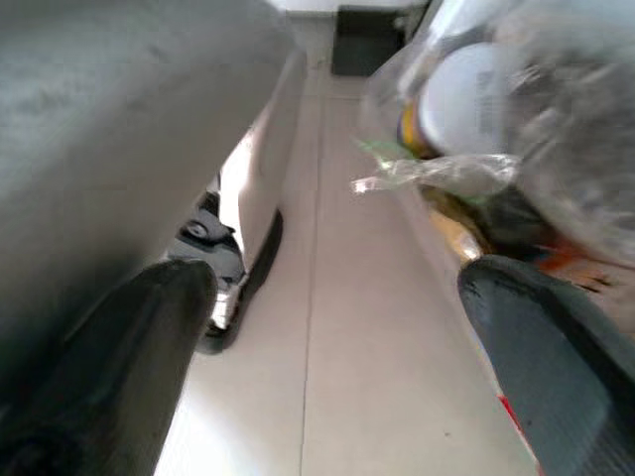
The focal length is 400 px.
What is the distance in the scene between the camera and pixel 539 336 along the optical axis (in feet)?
0.232

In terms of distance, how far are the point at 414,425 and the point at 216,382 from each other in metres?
0.264

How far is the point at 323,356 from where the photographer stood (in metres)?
0.530

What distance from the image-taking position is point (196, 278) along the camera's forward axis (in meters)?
0.091

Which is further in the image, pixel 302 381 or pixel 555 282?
pixel 302 381

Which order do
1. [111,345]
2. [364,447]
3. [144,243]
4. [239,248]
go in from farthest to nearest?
[364,447]
[239,248]
[144,243]
[111,345]

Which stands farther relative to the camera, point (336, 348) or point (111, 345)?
point (336, 348)

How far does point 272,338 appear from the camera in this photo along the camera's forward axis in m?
0.532

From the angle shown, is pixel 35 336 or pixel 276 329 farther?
pixel 276 329

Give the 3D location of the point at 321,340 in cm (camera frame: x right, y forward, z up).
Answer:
(0.8, 53.2, -14.1)

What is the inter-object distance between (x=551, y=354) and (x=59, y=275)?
0.084 metres

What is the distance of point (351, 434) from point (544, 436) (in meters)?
0.505

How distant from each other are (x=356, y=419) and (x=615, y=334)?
20.27 inches

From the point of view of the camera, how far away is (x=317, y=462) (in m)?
0.525

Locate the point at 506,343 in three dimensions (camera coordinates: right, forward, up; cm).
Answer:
(4.0, 8.3, -2.3)

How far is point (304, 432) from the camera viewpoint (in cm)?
52.5

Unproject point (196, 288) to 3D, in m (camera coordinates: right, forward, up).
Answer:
(-0.027, 0.091, -0.012)

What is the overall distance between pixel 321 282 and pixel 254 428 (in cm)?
21.2

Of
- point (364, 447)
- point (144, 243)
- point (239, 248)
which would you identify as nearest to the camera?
point (144, 243)

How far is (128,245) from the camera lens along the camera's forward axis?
8.3 cm

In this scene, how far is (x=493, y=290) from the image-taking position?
8.7 centimetres

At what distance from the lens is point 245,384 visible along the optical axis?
52.7cm

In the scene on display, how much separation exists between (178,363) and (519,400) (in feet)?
0.225
